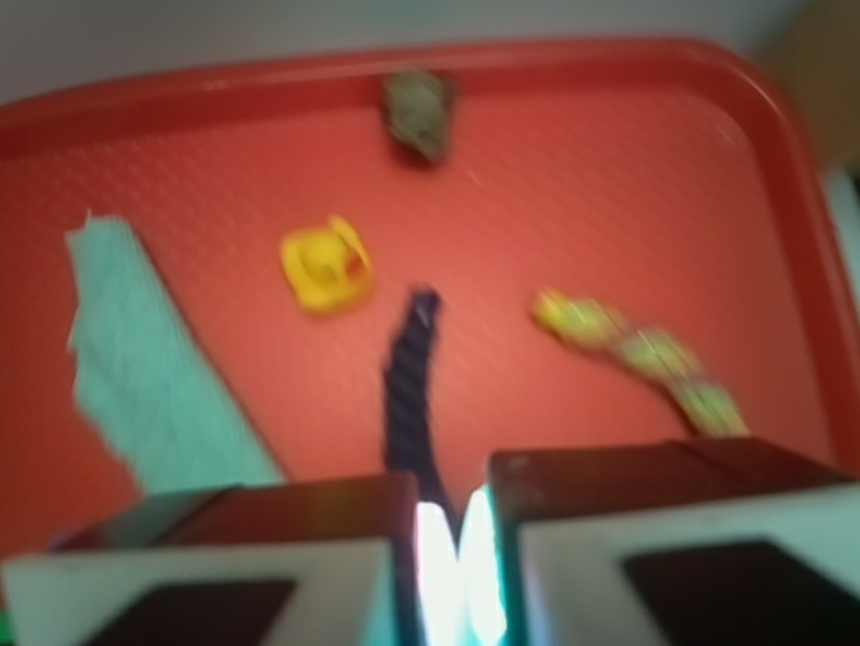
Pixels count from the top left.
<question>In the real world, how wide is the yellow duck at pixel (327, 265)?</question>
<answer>About 3.1 centimeters</answer>
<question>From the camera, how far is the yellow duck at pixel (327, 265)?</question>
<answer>About 18.7 centimeters</answer>
